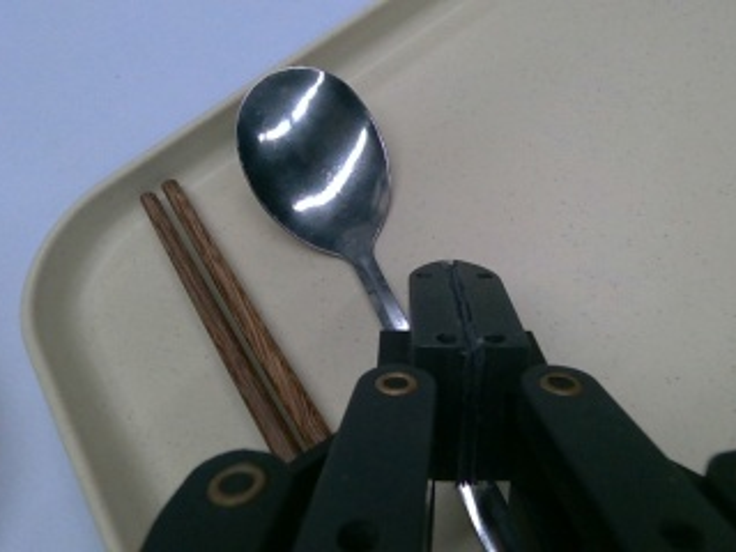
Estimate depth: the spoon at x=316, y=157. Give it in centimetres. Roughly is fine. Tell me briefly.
11 centimeters from the camera.
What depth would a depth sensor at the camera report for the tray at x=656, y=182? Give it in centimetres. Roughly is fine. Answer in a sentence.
That's 12 centimeters.
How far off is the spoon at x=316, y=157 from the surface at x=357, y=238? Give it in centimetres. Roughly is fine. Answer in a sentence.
My estimate is 2 centimeters.
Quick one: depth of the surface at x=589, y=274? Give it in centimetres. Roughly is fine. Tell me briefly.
Around 11 centimeters.
